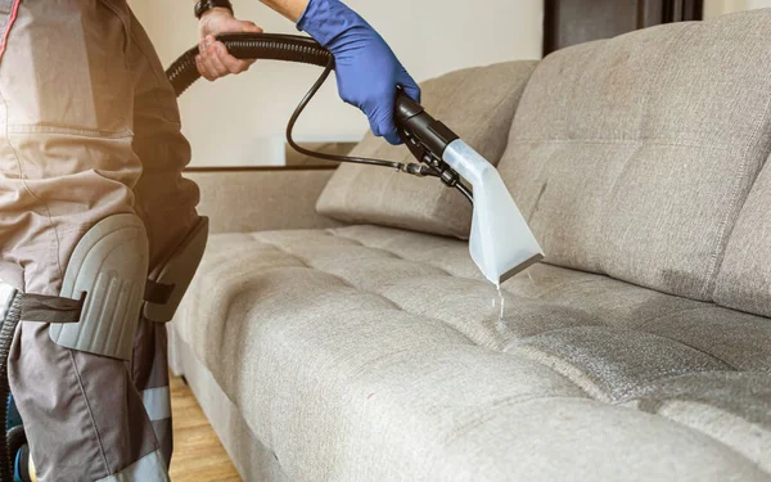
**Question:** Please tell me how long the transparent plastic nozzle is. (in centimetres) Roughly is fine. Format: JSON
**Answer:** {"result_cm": 20}

